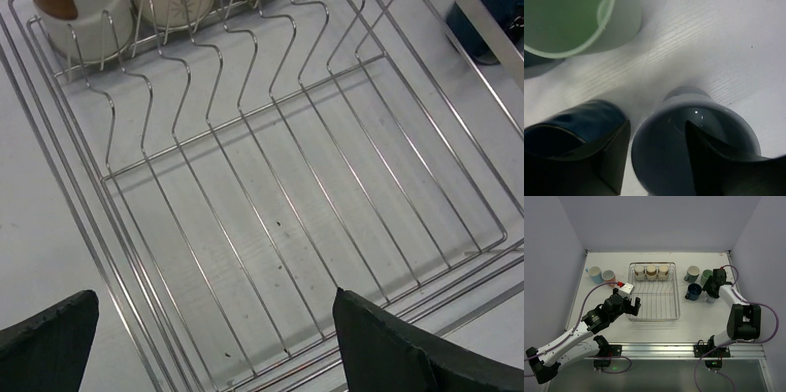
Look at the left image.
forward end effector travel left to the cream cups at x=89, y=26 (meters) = 0.252
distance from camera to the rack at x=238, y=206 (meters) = 0.352
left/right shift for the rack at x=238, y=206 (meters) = right: 0.013
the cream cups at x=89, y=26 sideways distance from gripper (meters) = left: 0.101
